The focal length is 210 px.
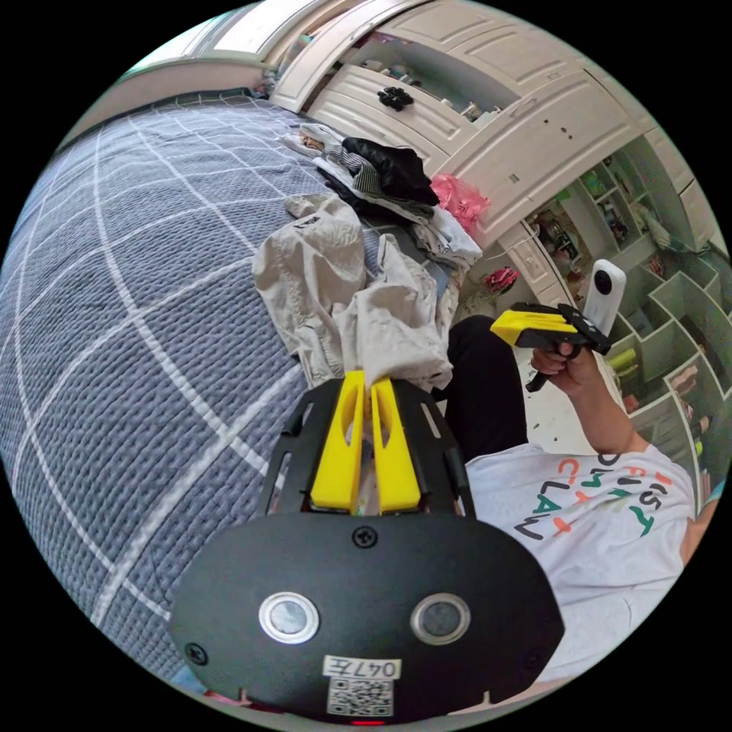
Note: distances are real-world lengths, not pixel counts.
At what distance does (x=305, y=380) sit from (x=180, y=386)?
121mm

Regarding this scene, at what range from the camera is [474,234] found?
0.843 m

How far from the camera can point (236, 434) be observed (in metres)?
0.155

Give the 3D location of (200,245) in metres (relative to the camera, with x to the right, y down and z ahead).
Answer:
(-0.219, -0.164, 0.195)

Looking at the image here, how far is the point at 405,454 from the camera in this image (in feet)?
0.251

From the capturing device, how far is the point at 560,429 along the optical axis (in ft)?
2.785

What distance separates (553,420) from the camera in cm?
91.9

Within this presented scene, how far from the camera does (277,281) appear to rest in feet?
0.751

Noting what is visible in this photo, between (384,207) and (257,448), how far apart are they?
1.988 feet

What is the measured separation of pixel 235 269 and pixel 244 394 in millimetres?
161

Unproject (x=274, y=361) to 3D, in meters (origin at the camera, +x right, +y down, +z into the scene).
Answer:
(-0.097, -0.011, 0.205)

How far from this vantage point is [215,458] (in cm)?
13.5

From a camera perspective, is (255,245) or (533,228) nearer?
(255,245)

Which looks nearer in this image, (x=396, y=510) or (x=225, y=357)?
(x=396, y=510)

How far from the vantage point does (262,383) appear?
0.618ft

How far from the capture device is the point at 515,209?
73.9 centimetres

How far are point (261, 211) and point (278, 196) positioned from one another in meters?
0.091

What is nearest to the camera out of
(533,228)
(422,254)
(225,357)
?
(225,357)

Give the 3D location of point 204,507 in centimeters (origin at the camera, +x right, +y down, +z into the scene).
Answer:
(-12.5, 10.2, 11.3)

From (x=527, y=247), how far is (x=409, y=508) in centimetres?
136.4

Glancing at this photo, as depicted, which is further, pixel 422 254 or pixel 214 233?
pixel 422 254

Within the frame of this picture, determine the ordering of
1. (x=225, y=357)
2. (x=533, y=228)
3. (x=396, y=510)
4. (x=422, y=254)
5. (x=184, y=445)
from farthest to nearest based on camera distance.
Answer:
(x=533, y=228) > (x=422, y=254) > (x=225, y=357) > (x=184, y=445) > (x=396, y=510)

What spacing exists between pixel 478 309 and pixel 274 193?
153.1 cm
